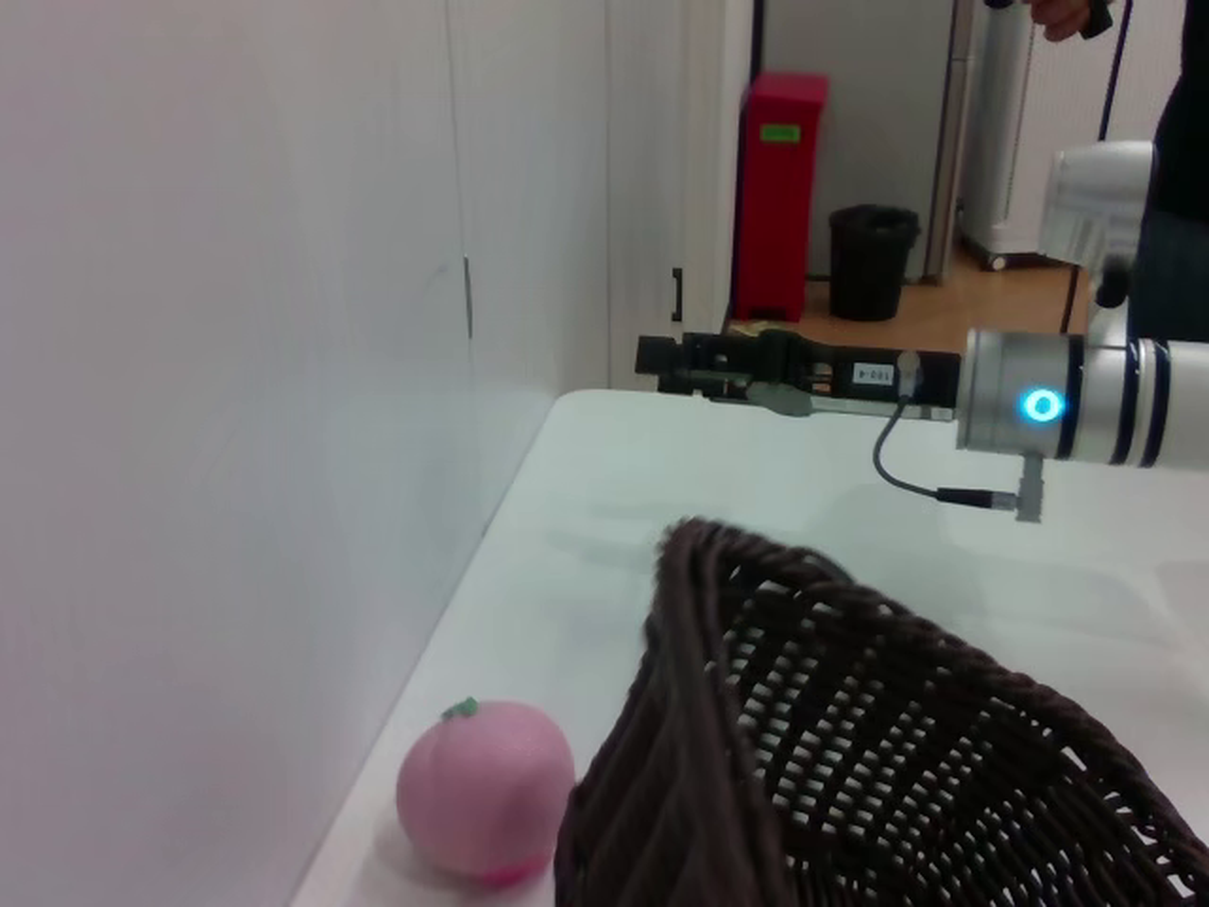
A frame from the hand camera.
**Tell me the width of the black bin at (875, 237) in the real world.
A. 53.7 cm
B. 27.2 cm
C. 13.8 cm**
C

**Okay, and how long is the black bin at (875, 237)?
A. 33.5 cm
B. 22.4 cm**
B

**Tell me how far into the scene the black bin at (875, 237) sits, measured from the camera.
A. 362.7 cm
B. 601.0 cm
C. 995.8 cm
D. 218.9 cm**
D

